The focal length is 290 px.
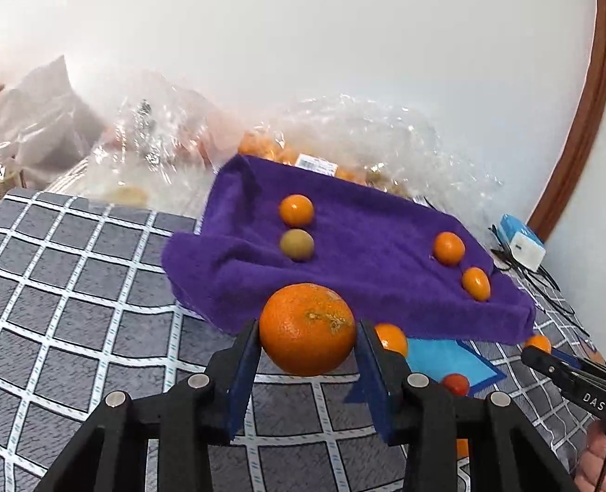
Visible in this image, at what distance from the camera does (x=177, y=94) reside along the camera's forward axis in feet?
0.984

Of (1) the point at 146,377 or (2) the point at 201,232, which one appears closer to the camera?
(1) the point at 146,377

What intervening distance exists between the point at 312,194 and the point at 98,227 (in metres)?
0.241

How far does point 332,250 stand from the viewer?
272 mm

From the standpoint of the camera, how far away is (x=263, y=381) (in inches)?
5.82

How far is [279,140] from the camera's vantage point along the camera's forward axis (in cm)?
39.8

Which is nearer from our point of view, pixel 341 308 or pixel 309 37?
pixel 341 308

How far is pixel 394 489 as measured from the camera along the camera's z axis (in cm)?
10.3

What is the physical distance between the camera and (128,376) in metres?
0.119

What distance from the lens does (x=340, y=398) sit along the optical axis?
0.498 feet

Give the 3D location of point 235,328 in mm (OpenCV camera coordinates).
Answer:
(-41, 49, 164)

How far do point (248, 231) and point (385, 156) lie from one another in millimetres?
314

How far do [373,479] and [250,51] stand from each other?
0.535 metres

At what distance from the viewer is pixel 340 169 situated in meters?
0.404

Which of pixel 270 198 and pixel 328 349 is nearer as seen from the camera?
pixel 328 349

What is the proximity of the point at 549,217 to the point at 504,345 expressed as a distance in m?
0.567

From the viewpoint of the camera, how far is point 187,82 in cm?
40.1

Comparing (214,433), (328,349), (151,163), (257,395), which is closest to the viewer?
(214,433)

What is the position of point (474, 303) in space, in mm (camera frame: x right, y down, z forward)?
(151, 50, 214)

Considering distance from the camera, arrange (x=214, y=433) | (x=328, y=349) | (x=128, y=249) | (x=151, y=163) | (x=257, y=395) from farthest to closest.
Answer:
(x=151, y=163), (x=128, y=249), (x=257, y=395), (x=328, y=349), (x=214, y=433)

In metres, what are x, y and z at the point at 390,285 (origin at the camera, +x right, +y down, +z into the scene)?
(0.081, 0.037, 0.254)

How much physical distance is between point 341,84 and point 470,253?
0.339 meters

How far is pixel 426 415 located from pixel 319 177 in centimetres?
31.6
